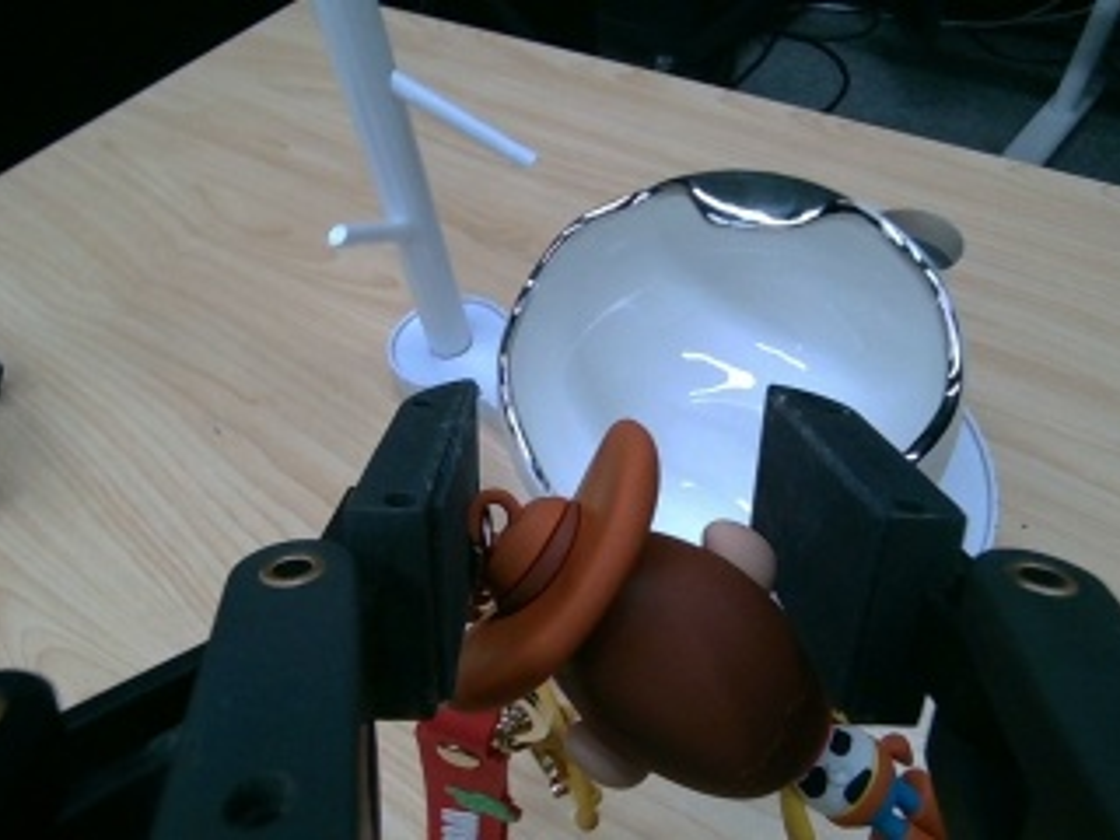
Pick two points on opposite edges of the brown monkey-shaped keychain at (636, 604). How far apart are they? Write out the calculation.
Physical span ≈ 3.6 cm
Opposite edges: (488, 590), (784, 619)
Span in the image = √((784 − 488)² + (619 − 590)²) = 297 px
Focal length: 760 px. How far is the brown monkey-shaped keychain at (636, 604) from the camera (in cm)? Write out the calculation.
Distance from the camera = focal length × physical span / span in the image = 760 × 3.6 / 297 = 9.2 cm
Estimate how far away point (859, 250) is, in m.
0.229
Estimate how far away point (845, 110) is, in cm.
151.4
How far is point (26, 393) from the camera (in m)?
0.383
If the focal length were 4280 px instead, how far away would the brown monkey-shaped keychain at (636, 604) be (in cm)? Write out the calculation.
Distance from the camera = focal length × physical span / span in the image = 4280 × 3.6 / 297 = 51.9 cm
